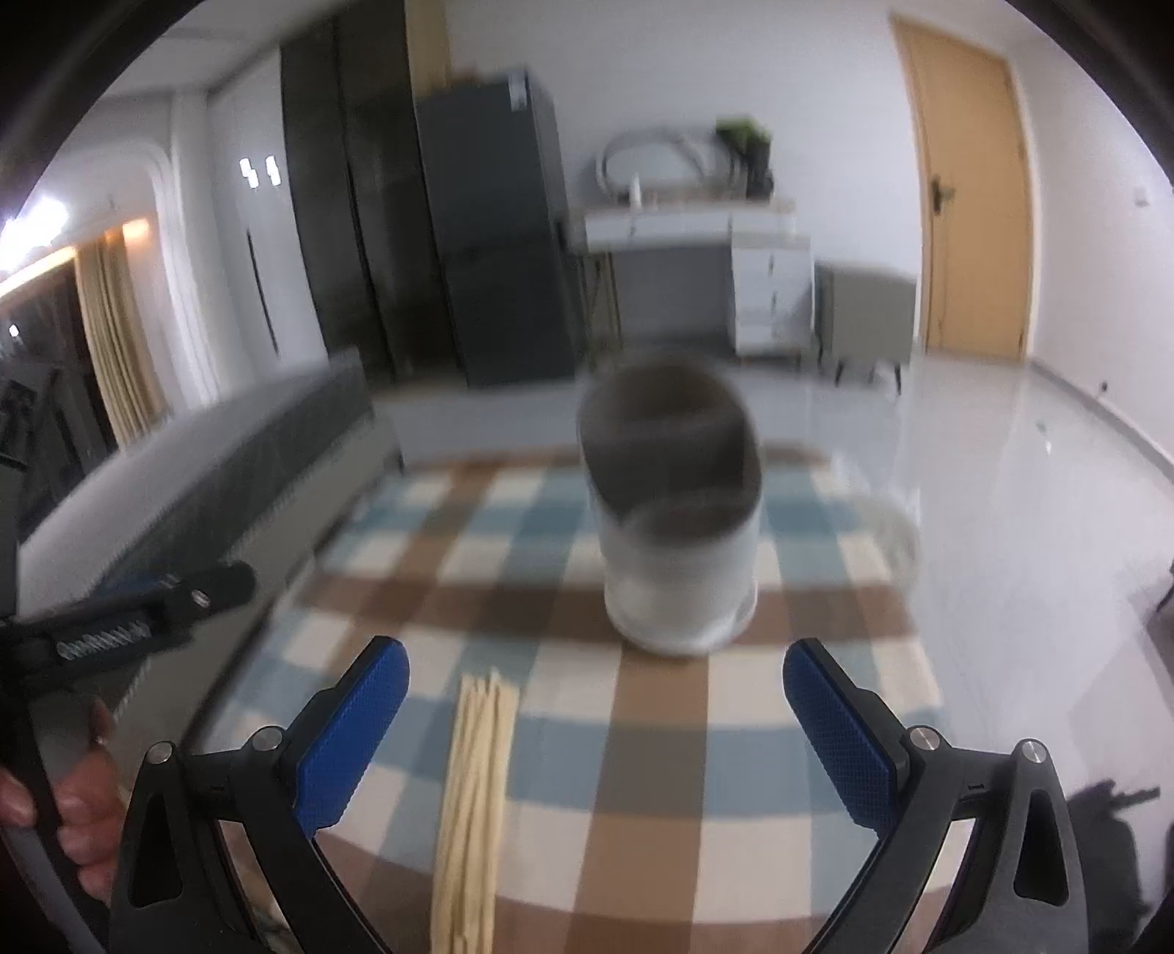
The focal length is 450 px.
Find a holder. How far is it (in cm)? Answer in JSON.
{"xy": [676, 529], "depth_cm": 26.9}
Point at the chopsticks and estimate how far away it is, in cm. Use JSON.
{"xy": [469, 807], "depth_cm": 22.1}
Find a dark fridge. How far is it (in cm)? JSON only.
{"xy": [499, 235], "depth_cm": 150.7}
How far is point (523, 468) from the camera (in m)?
0.57
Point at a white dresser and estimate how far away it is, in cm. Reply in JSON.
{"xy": [734, 249], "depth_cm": 150.8}
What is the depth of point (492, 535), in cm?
45.7
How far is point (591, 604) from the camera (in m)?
0.36
